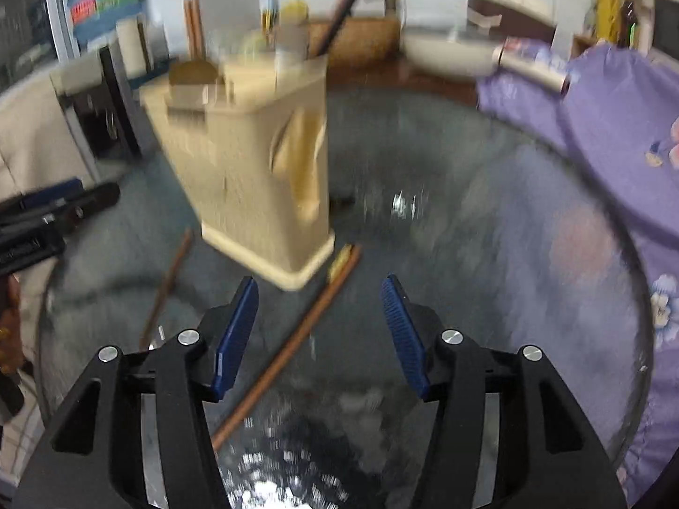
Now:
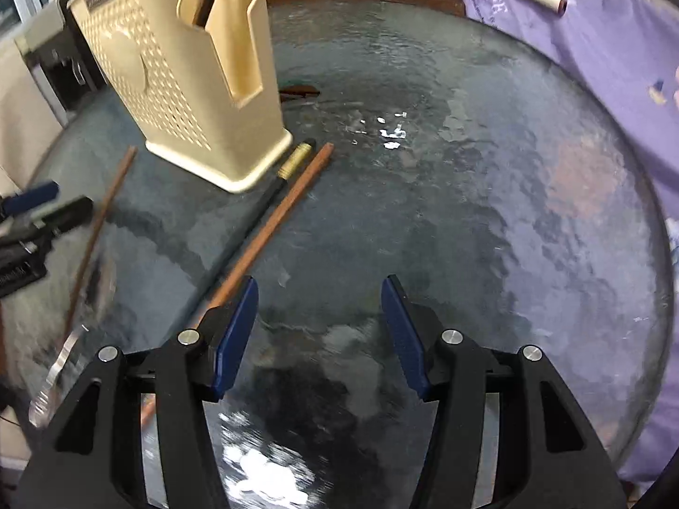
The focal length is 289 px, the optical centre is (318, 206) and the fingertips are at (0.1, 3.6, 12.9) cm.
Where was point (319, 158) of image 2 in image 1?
[355, 256]
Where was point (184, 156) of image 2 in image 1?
[242, 253]
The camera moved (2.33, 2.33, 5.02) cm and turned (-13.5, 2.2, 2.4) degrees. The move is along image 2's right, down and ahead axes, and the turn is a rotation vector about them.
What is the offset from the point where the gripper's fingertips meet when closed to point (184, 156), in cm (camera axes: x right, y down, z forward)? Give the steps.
Same point in image 1: (242, 253)
Lens distortion: too large to triangulate
Depth: about 19.9 cm
Right of the camera: about -10.0 cm
Down from the camera: about -3.7 cm
From the fingertips = (right, down, depth) - fingertips = (-10.0, -3.7, 19.9) - (0.1, 3.6, 12.9) = (-10.1, -7.3, 7.0) cm
Between the fingers? no
